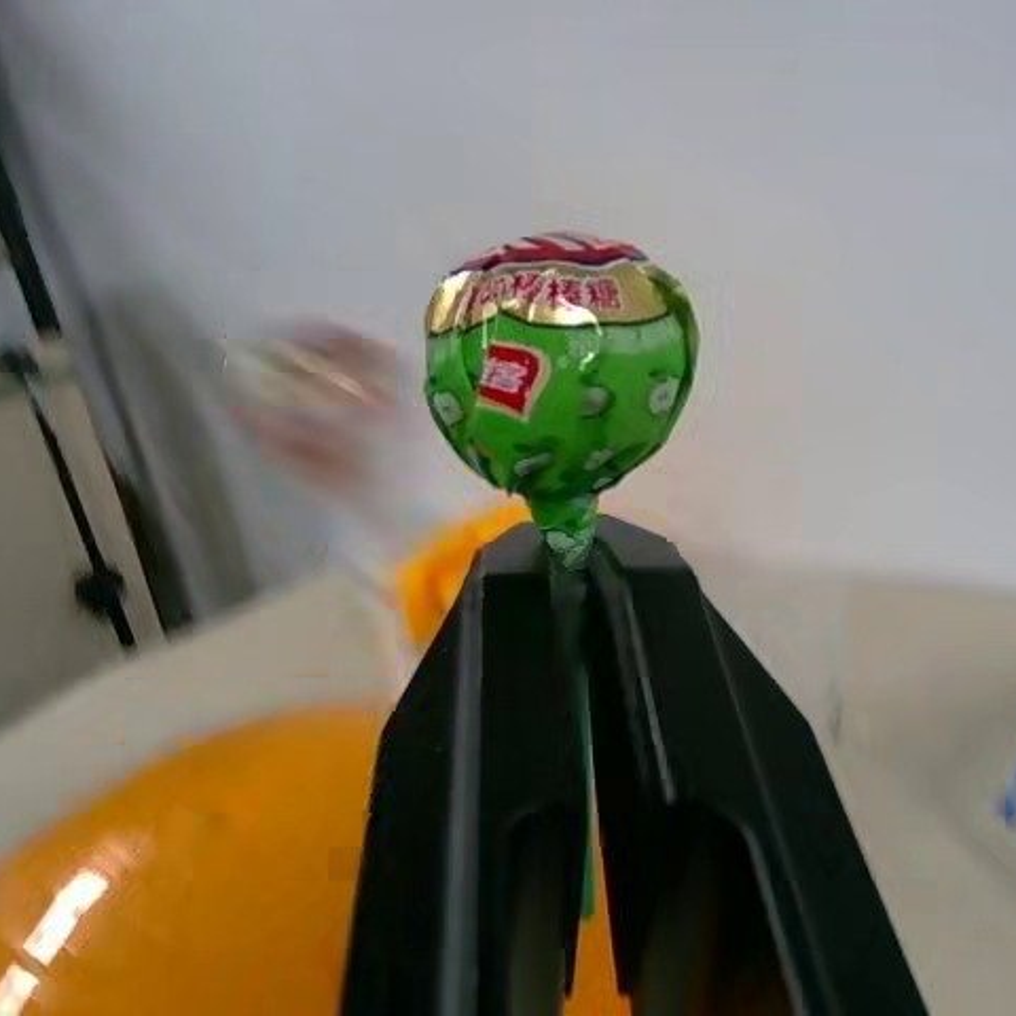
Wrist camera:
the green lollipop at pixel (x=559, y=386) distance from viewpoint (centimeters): 7.8
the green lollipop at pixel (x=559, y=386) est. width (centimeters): 2.9
